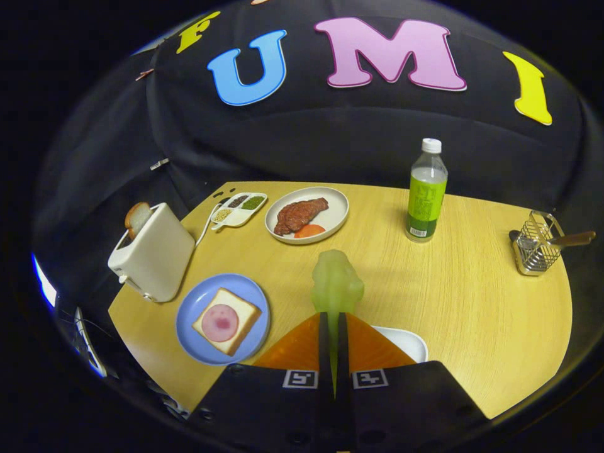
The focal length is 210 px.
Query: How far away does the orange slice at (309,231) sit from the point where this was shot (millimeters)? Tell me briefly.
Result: 446 millimeters.
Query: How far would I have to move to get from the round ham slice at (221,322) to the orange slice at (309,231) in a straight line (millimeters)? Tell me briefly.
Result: Just about 276 millimeters.
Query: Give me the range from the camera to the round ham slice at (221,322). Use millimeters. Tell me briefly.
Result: Roughly 289 millimeters.
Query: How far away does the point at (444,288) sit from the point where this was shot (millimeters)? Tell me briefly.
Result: Approximately 259 millimeters.
